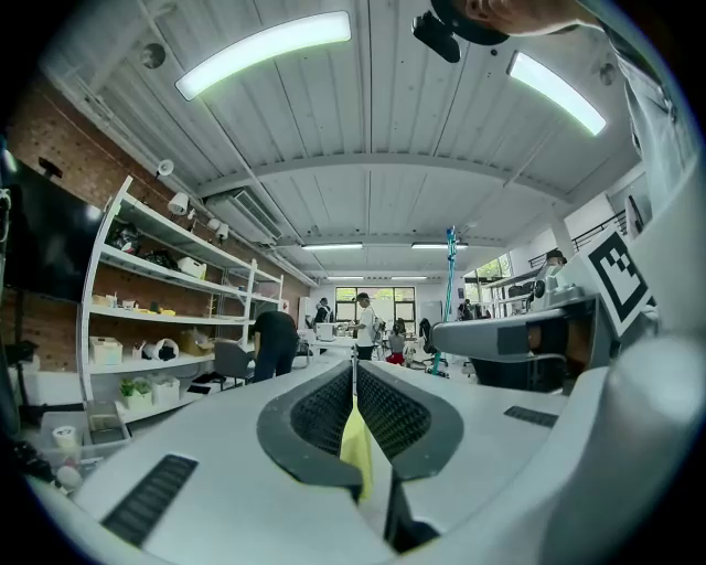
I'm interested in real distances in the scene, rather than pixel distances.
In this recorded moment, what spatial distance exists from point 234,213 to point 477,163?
4390mm

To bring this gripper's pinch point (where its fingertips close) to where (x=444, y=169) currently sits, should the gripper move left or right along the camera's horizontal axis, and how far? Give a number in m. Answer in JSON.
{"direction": "right", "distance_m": 1.326}

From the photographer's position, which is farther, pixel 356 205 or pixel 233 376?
pixel 356 205

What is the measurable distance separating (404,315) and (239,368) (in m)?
6.658

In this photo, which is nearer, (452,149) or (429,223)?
(452,149)

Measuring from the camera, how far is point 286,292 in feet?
21.565

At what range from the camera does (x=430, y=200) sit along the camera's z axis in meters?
3.062

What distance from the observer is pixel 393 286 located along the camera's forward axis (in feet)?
24.991

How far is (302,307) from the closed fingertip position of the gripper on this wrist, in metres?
8.143

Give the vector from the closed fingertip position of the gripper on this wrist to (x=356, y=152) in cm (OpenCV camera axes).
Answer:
(6.1, -193.2, 199.3)

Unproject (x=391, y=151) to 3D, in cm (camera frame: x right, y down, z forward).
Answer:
(57.1, -189.2, 206.1)

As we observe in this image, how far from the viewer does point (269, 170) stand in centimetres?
213.9

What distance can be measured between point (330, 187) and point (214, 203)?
2183mm

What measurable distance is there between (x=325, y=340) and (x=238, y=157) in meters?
3.401

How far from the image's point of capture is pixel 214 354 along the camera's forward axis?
201.4 centimetres

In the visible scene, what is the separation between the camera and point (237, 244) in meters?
3.643

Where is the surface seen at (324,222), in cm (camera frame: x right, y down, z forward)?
(-67.8, -144.7, 399.3)

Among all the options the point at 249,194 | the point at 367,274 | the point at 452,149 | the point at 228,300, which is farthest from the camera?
the point at 367,274

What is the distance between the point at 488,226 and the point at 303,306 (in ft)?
25.542

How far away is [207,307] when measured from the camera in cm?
273.2

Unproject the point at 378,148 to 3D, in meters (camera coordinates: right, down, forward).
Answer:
(0.385, -1.903, 2.020)

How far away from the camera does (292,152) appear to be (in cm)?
205.5

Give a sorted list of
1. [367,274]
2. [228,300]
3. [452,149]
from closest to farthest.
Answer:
1. [452,149]
2. [228,300]
3. [367,274]

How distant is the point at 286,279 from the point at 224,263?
12.364 feet

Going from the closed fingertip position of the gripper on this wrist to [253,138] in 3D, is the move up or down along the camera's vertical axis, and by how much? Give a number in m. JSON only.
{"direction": "up", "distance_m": 2.034}

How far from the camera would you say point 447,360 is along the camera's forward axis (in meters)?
4.846

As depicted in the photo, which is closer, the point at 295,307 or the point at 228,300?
the point at 228,300
